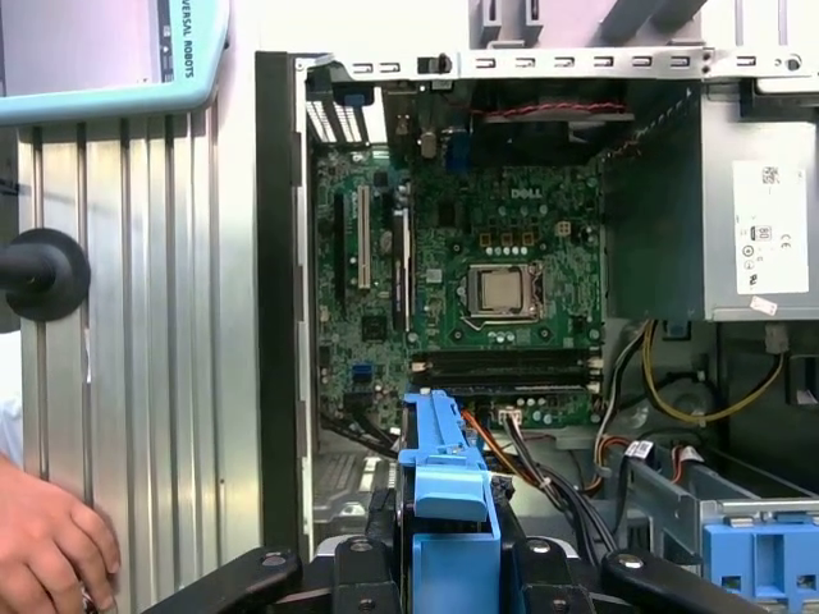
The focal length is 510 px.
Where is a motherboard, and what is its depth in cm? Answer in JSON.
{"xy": [458, 284], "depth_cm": 43.4}
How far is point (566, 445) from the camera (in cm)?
44.1
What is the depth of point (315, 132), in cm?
39.8
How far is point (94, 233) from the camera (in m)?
0.452
